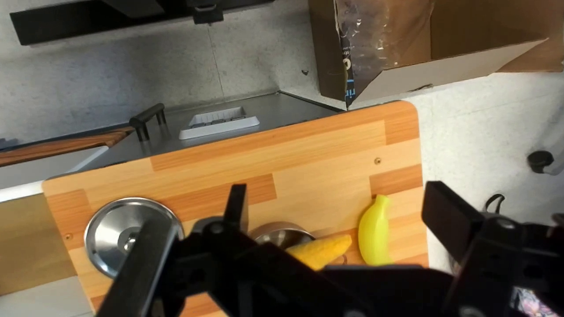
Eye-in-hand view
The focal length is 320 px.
Distance from camera: which is greater, the banana at (373, 230) or point (535, 99)? Tell me briefly.
It's point (535, 99).
Ranking point (434, 114) and point (84, 63) by distance from the camera, which comes out farther? Tell me briefly.
Point (434, 114) sits farther back.
Distance, the banana at (373, 230) to point (84, 63)? Round it. Tell me briefly.
My estimate is 0.79 meters.
